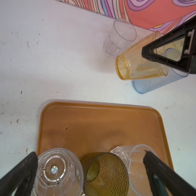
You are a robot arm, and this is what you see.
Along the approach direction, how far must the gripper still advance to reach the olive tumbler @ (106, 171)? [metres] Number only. 0.082
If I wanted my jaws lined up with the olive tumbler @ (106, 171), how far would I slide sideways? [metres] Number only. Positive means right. 0.035
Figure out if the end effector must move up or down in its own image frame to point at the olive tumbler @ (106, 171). down
